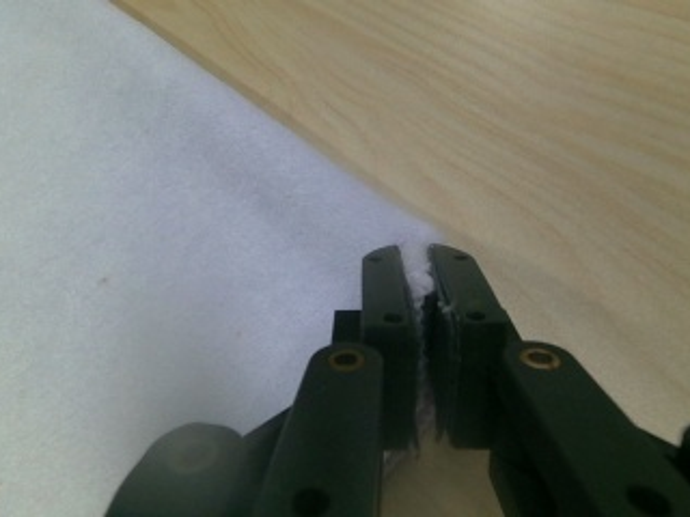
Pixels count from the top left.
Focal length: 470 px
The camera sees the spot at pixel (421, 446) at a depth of 88 mm.
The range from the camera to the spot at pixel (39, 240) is 172 mm.
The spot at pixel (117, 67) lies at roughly 195 mm from the camera.
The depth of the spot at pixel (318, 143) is 149 mm.
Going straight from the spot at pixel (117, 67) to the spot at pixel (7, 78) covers 61 mm.
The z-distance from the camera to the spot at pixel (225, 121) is 165 mm.
